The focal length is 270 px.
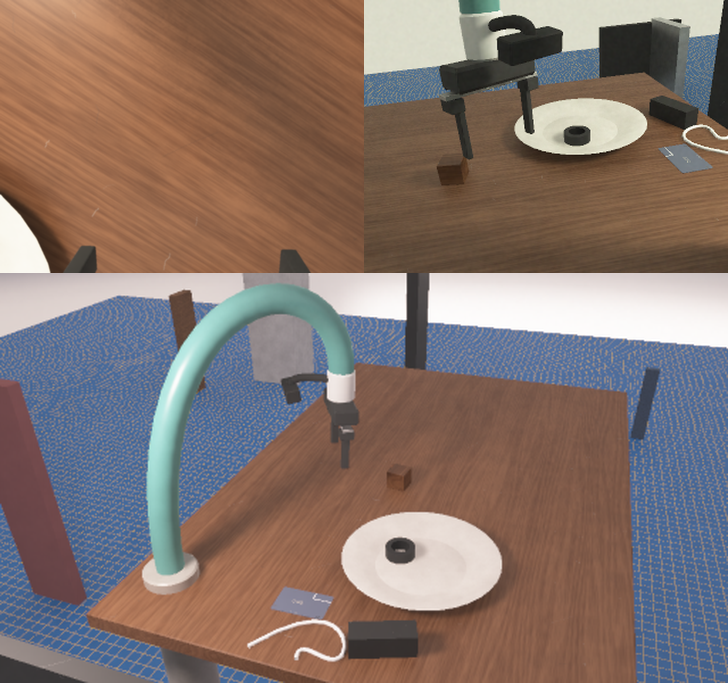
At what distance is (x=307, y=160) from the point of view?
23.6cm

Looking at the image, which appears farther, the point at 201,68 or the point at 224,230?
the point at 224,230

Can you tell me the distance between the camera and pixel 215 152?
234 mm

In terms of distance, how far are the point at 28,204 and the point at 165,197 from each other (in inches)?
4.79

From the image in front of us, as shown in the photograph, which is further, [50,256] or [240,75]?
[50,256]

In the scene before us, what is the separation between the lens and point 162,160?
9.25 inches

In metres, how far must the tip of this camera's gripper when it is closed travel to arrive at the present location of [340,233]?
0.179

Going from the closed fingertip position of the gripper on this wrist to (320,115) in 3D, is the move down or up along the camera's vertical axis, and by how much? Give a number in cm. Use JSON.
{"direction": "up", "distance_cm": 8.0}

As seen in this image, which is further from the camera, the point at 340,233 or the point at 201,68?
the point at 340,233

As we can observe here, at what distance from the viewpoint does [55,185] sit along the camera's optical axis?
0.238 metres

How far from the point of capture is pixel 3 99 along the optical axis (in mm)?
227

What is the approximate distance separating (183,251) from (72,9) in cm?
22.8

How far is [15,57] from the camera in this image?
8.75 inches

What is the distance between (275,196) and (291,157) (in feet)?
0.122

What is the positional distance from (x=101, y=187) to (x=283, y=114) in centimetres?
16.9

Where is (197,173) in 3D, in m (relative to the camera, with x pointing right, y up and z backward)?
(0.014, -0.033, -0.237)

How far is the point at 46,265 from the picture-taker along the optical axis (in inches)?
8.80

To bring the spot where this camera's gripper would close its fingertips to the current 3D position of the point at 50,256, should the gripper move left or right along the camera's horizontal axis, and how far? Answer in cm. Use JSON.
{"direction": "left", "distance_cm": 12.3}

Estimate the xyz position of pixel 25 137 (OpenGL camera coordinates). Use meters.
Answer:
(-0.133, -0.001, -0.231)

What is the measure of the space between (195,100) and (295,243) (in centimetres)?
15.8

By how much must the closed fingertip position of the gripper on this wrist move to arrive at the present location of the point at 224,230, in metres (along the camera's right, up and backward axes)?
(0.036, -0.023, -0.106)

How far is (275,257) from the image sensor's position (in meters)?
0.248

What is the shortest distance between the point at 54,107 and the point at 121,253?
0.468 ft

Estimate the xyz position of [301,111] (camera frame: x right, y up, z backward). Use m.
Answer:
(0.102, 0.021, -0.230)

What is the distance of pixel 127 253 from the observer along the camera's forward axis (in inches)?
9.72
